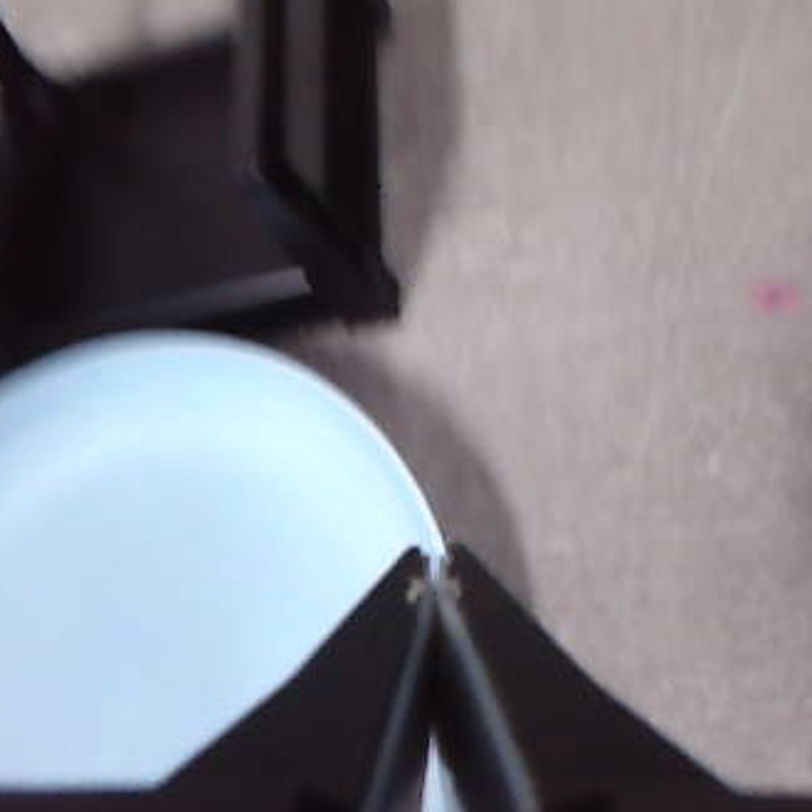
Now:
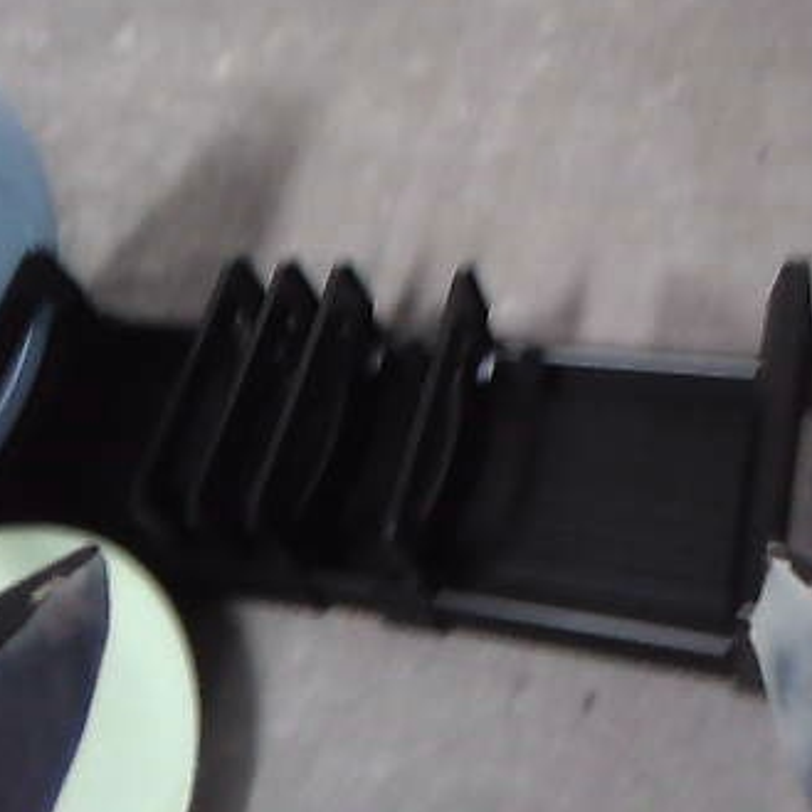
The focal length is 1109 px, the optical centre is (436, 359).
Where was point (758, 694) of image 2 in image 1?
[379, 322]
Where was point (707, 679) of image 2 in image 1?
[314, 327]
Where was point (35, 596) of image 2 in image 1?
on the gripper
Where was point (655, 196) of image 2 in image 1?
out of view
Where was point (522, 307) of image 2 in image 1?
[88, 47]
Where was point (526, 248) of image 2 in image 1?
out of view
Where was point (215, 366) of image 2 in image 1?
out of view
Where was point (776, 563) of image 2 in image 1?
on the gripper
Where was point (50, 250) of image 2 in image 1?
out of view
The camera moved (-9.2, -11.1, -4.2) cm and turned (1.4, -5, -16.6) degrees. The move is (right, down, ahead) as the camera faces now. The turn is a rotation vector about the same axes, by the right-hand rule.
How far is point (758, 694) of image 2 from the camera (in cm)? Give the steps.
Same point in image 1: (379, 322)
Lens distortion: small
Corrected for the turn = (379, 322) rotated by (-1.4, 5, 16.6) degrees = (484, 348)
Disparity in y = 348 − 694 = -346 px
Pixels from centre = 348 − 359 = -11 px
Depth = (focal length × move down − pixels from centre × move ahead) / disparity = (1109 × (-11.1) − (-11) × (-4.2)) / (-346) = (-12309.9 − 46.2) / (-346) = -12356.1 / (-346) = 35.7 cm
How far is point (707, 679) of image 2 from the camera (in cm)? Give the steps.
Same point in image 1: (314, 327)
Lens distortion: small
Corrected for the turn = (314, 327) rotated by (-1.4, 5, 16.6) degrees = (420, 334)
Disparity in y = 334 − 679 = -345 px
Pixels from centre = 334 − 359 = -25 px
Depth = (focal length × move down − pixels from centre × move ahead) / disparity = (1109 × (-11.1) − (-25) × (-4.2)) / (-345) = (-12309.9 − 105) / (-345) = -12414.9 / (-345) = 36.0 cm
